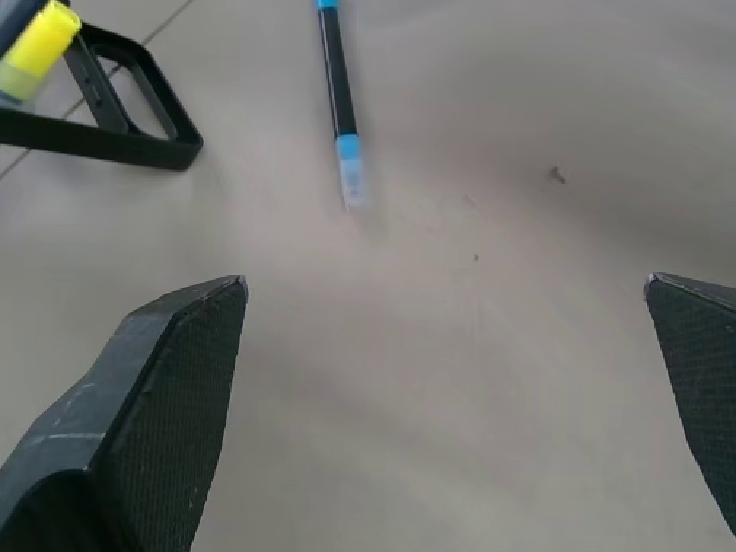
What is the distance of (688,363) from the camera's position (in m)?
0.086

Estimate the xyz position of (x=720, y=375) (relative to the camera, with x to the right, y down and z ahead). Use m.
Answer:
(0.049, 0.014, 0.077)

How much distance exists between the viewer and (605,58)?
246 mm

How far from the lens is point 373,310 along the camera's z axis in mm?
202

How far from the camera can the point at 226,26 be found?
27.5 cm

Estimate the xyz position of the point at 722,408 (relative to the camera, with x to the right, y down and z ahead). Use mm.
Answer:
(49, 18, 77)

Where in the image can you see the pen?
(337, 77)

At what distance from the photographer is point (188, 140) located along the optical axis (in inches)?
9.35

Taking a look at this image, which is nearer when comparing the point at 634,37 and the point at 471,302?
the point at 471,302

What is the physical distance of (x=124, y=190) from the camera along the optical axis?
234 mm

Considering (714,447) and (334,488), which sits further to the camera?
(334,488)

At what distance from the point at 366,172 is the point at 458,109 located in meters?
0.049

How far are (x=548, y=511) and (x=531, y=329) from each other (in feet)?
0.189

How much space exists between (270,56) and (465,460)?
0.196 metres

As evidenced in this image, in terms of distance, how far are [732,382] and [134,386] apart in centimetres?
7.5

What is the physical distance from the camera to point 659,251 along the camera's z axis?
20.2 cm

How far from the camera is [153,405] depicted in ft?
0.221

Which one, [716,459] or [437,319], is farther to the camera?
[437,319]
